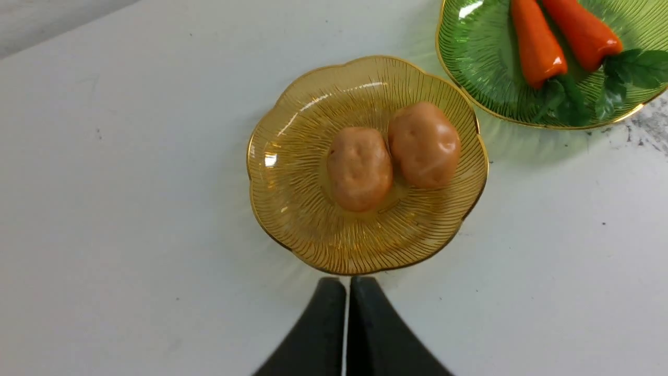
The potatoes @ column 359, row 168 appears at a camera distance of 45 centimeters.
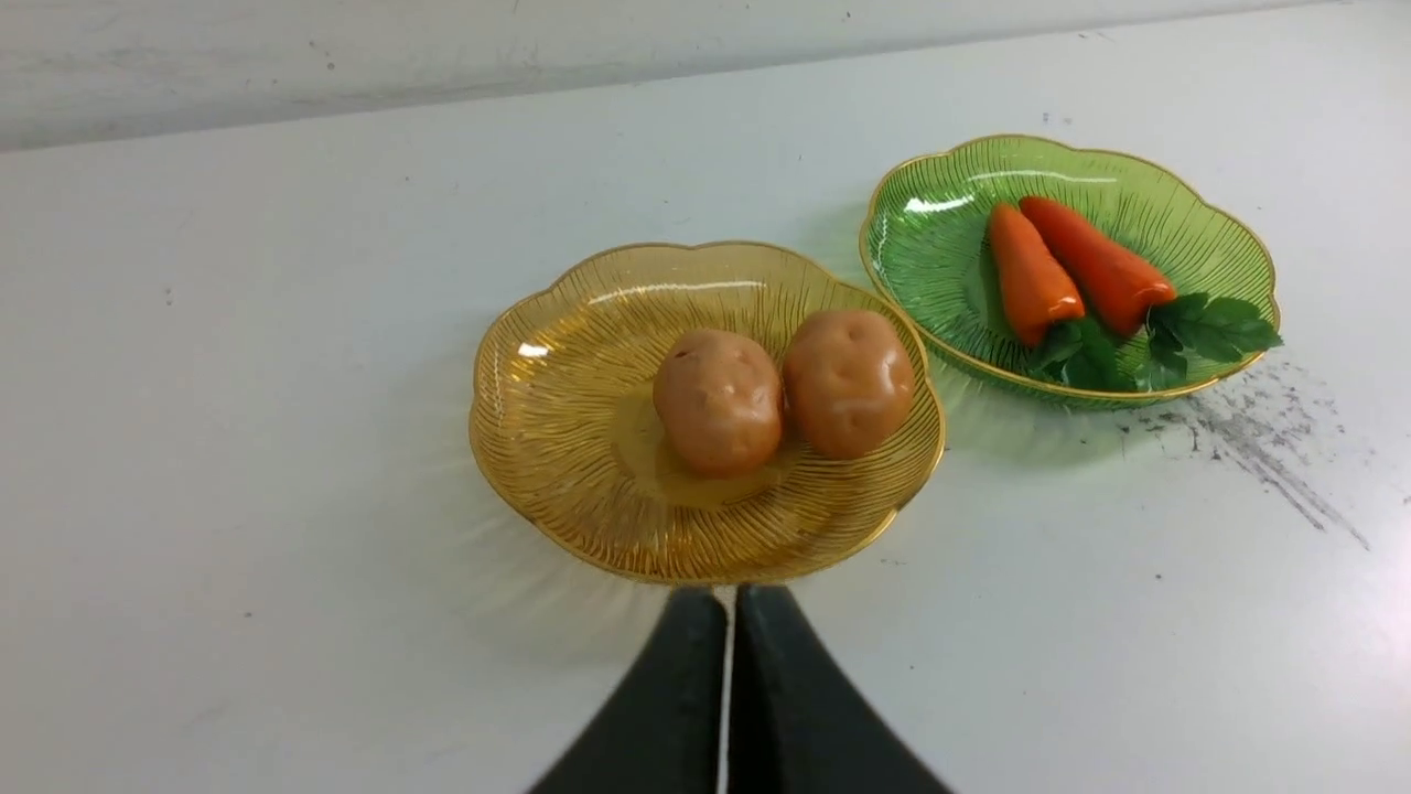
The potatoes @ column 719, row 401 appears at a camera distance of 48 centimeters.
